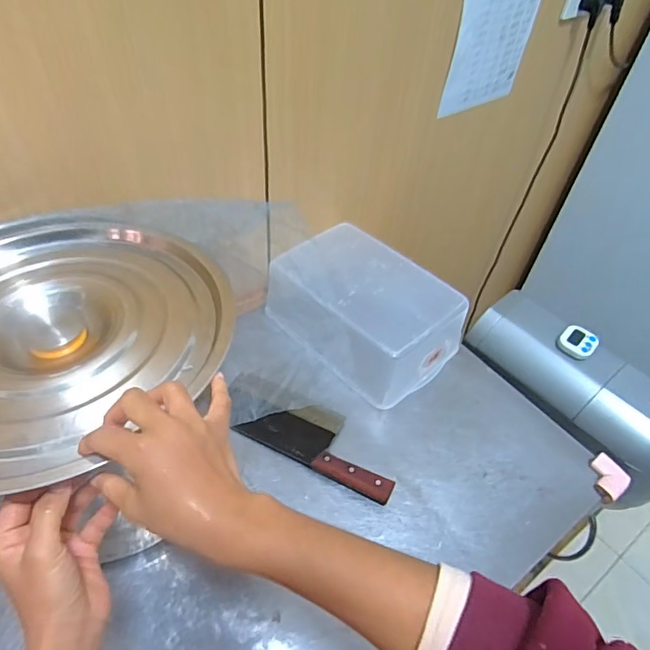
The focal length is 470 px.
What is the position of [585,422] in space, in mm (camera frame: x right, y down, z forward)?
(468, 177, 853)

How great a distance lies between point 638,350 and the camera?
1447 millimetres

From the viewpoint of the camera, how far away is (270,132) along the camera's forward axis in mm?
687

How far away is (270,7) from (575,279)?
1.397 metres

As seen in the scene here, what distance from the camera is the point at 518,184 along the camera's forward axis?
4.010 ft

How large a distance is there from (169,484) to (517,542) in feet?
1.706

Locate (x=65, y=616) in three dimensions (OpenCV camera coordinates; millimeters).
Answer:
(-173, 194, 302)

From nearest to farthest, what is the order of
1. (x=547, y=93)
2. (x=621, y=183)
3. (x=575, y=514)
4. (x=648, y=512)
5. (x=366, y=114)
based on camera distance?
(x=575, y=514)
(x=366, y=114)
(x=547, y=93)
(x=648, y=512)
(x=621, y=183)

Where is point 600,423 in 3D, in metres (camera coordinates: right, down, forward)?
(0.490, 0.178, 0.843)

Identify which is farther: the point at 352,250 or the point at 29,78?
the point at 352,250

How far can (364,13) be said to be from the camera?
26.26 inches

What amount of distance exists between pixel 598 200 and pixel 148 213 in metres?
1.612

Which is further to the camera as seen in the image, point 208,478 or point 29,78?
point 29,78

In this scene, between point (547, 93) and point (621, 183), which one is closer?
point (547, 93)

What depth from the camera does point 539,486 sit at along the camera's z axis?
669mm

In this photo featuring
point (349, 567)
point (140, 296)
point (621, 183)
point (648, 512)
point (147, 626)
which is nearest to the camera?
point (349, 567)

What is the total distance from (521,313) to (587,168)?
1030 mm

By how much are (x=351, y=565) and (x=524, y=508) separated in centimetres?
46.7

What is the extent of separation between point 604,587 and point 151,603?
4.576ft

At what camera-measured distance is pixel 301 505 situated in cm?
62.9

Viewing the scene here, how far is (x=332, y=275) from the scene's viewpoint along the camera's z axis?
31.29 inches

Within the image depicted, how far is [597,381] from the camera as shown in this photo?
86.2 cm

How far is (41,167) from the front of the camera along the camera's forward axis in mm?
540
